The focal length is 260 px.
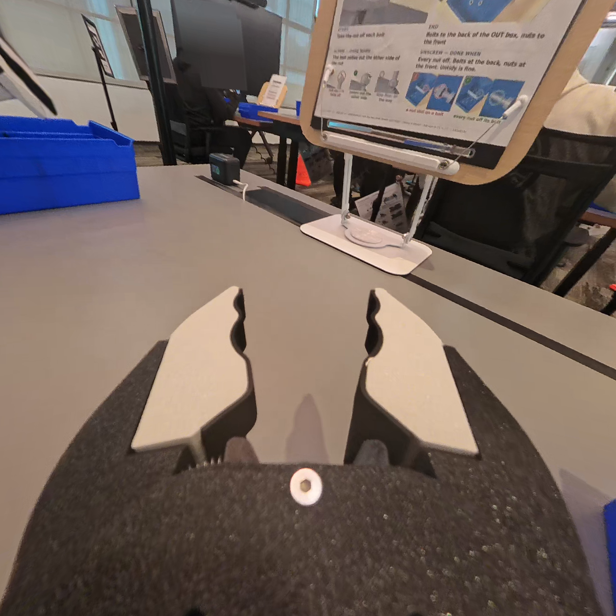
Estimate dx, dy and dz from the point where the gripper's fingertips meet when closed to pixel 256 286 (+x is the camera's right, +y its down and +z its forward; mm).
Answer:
(-67, -18, 195)

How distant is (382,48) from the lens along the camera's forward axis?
0.345m

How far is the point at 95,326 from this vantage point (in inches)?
9.87

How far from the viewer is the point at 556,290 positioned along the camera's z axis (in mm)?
1512

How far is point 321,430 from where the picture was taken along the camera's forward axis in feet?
0.659

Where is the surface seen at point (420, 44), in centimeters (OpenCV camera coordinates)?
(14.0, -32.8, 32.1)

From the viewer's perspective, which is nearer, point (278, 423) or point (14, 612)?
point (14, 612)

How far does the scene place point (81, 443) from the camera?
0.059m

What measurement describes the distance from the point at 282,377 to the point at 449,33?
0.434 meters

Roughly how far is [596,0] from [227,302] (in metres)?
0.439

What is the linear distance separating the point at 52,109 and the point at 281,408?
23.67 inches

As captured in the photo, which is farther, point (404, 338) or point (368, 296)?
point (368, 296)

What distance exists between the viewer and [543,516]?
49 millimetres

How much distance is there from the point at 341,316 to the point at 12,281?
0.368 metres

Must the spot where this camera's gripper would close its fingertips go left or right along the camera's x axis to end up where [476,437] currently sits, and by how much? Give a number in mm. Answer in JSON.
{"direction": "right", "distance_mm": 40}

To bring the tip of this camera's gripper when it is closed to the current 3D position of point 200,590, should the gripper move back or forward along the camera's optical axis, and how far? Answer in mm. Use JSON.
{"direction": "back", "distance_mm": 106}

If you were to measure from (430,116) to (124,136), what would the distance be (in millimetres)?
514

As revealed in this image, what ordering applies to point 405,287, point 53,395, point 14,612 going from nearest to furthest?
point 14,612, point 53,395, point 405,287

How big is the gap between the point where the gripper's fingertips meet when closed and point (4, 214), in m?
0.541

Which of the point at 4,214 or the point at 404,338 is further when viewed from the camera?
the point at 4,214

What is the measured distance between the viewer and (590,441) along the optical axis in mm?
225

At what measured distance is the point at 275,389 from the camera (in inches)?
8.79

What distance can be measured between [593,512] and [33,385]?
1.373ft

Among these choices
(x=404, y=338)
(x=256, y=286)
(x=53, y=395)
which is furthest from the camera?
(x=256, y=286)

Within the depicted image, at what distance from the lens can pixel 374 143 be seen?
1.258ft

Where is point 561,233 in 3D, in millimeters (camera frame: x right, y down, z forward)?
(818, -240, 833)

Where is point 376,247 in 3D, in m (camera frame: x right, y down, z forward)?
(0.126, -0.111, 0.476)
